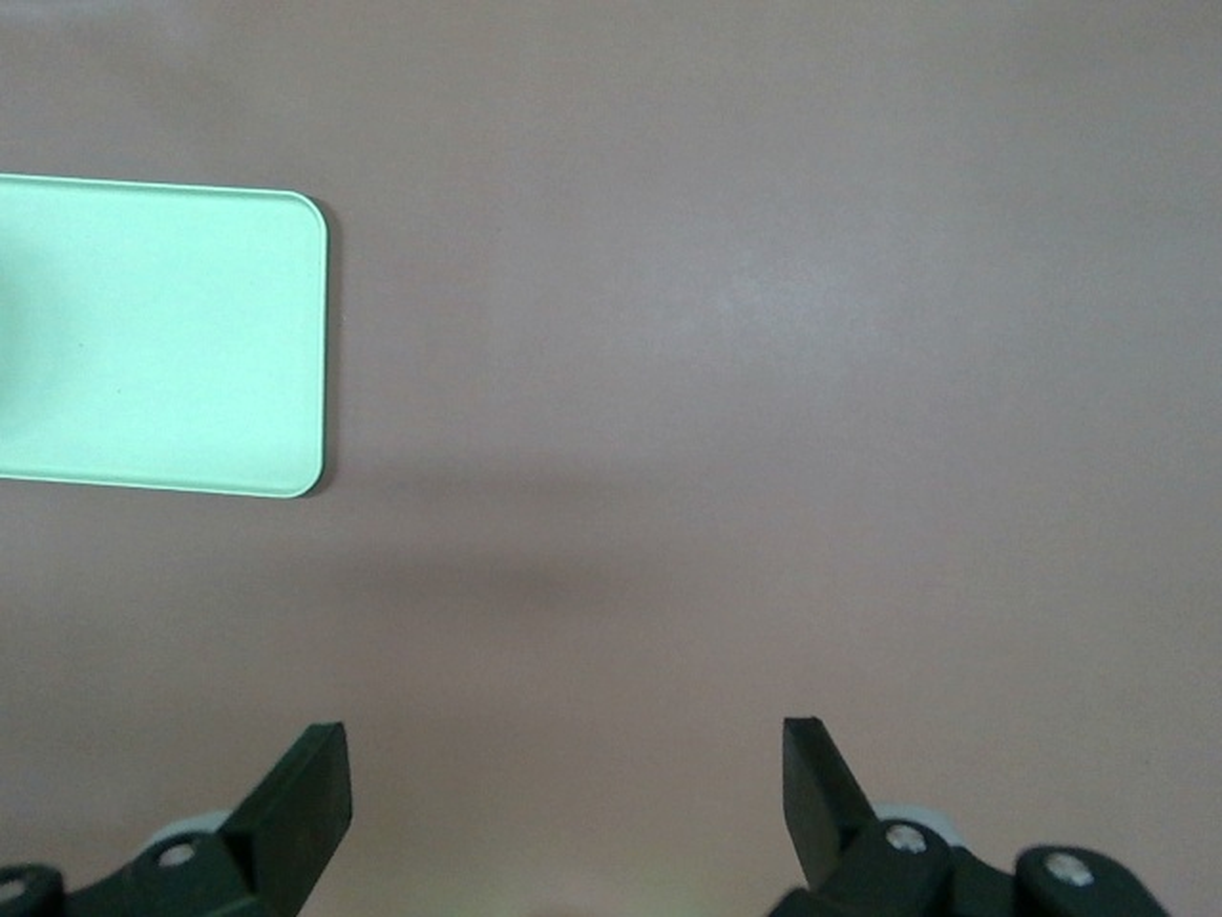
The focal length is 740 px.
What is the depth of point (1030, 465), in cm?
63.8
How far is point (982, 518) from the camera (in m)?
0.645
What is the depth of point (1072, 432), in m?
0.633
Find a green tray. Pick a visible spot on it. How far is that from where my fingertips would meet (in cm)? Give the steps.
Where the fingertips would meet: pixel (566, 730), depth ≈ 16.4 cm
Green tray: pixel (163, 306), depth ≈ 64.7 cm
Forward = object depth − fingertip depth = 64.7 − 16.4 = 48.3 cm
Right of the fingertips ≈ -38.9 cm
Down from the fingertips ≈ -19.7 cm
Distance = √(forward² + right² + down²) = √(48.3² + (-38.9)² + (-19.7)²) = 65.1 cm
